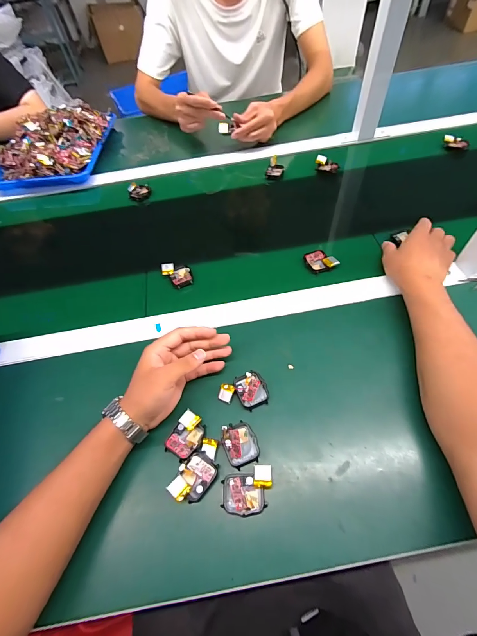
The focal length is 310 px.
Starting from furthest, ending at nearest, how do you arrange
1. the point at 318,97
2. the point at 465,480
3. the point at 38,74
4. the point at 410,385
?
the point at 38,74, the point at 318,97, the point at 410,385, the point at 465,480

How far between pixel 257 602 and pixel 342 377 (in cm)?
30.9

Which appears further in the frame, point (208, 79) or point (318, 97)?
point (208, 79)

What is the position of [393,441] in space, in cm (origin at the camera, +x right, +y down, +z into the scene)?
(17.9, 14.2, 35.2)

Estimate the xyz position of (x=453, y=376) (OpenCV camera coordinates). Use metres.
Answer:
(0.238, 0.064, 0.338)

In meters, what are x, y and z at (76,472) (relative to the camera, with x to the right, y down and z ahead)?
(-0.163, 0.156, 0.307)

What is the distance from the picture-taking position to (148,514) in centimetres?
32.9

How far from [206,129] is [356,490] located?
83.3 cm

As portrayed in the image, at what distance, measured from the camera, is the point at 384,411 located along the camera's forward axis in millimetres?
367

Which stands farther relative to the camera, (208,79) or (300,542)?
(208,79)

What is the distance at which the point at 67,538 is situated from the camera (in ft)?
0.96

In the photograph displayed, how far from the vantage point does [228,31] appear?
2.600ft

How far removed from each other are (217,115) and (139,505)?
74.3 cm

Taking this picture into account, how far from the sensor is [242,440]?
1.193 feet

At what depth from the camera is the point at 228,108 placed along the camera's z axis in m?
1.00

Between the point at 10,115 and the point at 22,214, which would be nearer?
the point at 22,214

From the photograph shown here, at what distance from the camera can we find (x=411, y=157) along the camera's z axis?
71.3cm

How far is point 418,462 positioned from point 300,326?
0.700 feet

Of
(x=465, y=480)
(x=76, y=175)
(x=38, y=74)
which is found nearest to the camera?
(x=465, y=480)

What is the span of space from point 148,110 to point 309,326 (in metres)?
0.78

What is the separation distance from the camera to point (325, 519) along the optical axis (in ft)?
1.05

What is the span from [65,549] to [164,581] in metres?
0.10

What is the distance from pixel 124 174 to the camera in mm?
717
